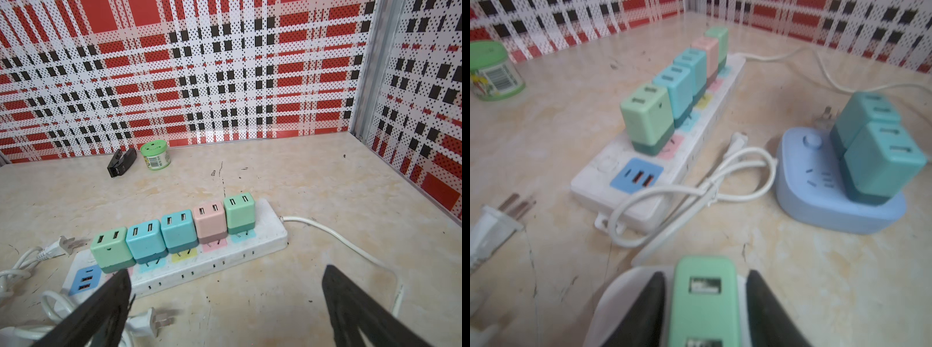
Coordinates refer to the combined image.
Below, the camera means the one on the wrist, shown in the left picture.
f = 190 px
Operator: How much further away from here is the spot at (305,100) than the white power strip at (267,237) in cm? Use a full sentence.
Robot: Taking the white power strip at (267,237) as the reference, the spot at (305,100) is farther away by 30.6 cm.
Operator: How much further away from here is the spot at (294,178) than the spot at (270,326) in cm? Use a full sentence.
Robot: Taking the spot at (270,326) as the reference, the spot at (294,178) is farther away by 20.2 cm.
Operator: How much further away from here is the spot at (353,127) than the spot at (365,13) in cm? Use a full sentence.
Robot: Taking the spot at (365,13) as the reference, the spot at (353,127) is farther away by 12.9 cm.
